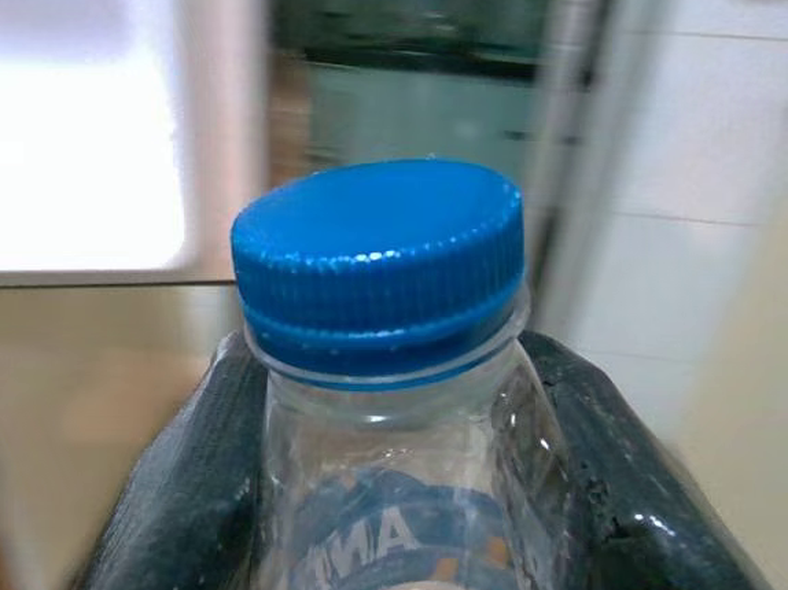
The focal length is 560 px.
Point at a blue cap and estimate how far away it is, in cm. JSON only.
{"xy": [341, 287], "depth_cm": 5.5}
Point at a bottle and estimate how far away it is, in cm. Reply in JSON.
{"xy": [411, 280], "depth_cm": 5.5}
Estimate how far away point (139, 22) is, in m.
0.278
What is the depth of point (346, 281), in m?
0.055
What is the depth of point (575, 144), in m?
0.953
